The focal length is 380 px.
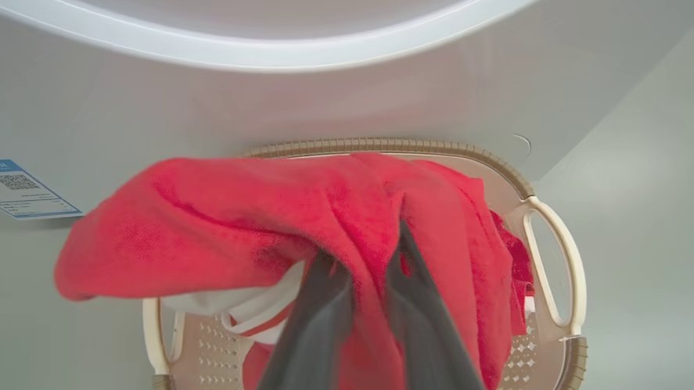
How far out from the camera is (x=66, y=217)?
0.376 m

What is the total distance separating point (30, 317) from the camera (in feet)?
1.115

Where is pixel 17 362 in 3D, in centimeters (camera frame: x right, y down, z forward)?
(-27.9, 14.2, 32.6)

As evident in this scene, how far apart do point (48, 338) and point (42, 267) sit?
6.4 cm

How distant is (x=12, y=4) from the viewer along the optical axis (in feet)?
0.628

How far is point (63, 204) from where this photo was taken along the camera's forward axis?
35.3cm

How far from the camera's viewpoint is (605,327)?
0.469 m

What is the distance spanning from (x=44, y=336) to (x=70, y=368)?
0.037 metres

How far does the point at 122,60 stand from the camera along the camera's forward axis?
21.9cm

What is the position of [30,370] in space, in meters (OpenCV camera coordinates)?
(-0.267, 0.149, 0.326)

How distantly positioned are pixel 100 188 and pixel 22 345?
15.1 cm

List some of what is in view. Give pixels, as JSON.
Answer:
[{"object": "basket", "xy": [550, 253]}, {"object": "clothes", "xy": [238, 223]}]

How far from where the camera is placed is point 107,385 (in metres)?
0.335

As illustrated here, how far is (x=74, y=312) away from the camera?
350 mm

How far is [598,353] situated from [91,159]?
22.57 inches
